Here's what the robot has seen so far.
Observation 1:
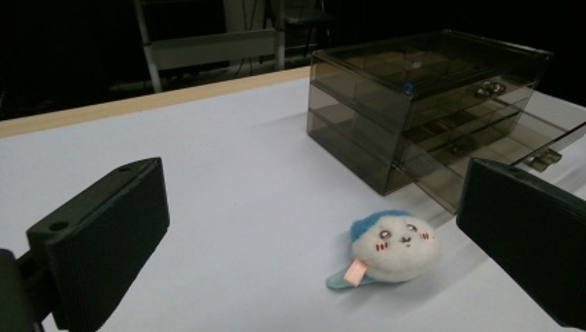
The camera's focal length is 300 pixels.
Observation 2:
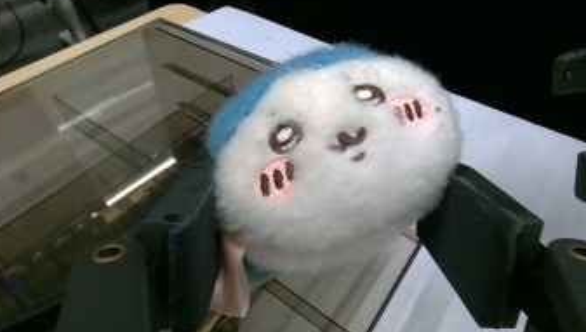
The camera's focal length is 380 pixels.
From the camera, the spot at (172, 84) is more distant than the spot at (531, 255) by 18 centimetres.
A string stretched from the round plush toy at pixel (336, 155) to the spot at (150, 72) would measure 19 centimetres.
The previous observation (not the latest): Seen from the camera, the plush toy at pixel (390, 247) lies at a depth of 20 centimetres.
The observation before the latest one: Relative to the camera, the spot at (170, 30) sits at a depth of 183 centimetres.
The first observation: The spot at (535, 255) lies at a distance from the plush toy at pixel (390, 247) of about 14 centimetres.
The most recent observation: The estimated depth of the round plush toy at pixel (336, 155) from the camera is 8 centimetres.
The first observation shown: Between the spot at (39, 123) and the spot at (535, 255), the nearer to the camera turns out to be the spot at (535, 255).
